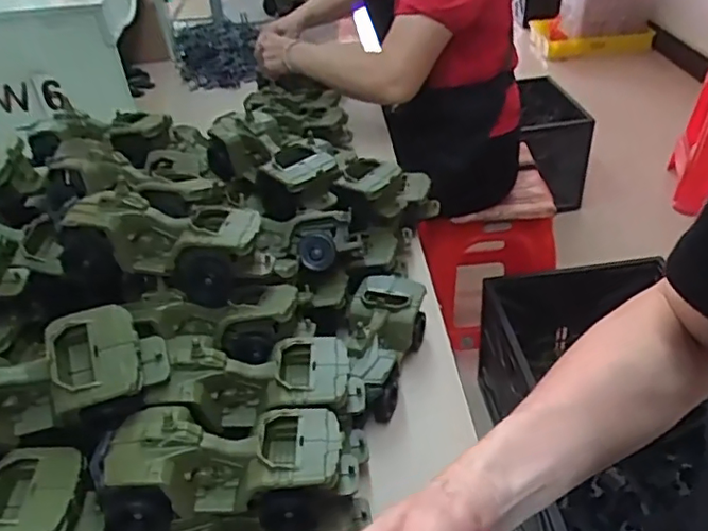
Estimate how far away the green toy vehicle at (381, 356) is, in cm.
70.5
